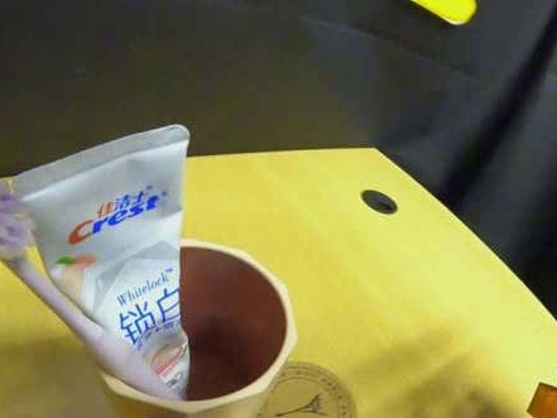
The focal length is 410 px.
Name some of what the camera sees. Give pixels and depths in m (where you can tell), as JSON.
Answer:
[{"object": "white toothpaste tube", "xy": [128, 254], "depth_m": 0.106}, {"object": "beige cup", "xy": [259, 382]}, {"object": "toothbrush", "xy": [20, 262], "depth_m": 0.079}, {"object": "coaster", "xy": [308, 411], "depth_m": 0.250}]

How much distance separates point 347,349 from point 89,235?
270mm

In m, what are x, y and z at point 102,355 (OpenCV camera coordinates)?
(-0.050, 0.048, 0.102)

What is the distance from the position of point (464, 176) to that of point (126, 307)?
83.4cm

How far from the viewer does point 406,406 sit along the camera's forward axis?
279 mm

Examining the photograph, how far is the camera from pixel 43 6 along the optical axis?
0.227 m

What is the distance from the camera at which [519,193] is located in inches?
29.01

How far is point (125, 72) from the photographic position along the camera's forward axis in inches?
12.54

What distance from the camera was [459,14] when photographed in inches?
17.92

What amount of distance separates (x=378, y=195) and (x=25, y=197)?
1.699 ft

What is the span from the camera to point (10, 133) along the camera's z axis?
300 mm

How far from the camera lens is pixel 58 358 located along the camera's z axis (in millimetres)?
229

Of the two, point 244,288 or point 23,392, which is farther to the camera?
point 23,392

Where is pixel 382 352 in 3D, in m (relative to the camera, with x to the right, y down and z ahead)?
(0.093, 0.134, 0.318)

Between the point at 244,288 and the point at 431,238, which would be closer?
the point at 244,288

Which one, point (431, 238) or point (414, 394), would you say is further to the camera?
point (431, 238)

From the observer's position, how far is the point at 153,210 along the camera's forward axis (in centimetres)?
10.7

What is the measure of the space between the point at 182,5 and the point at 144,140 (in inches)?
10.47
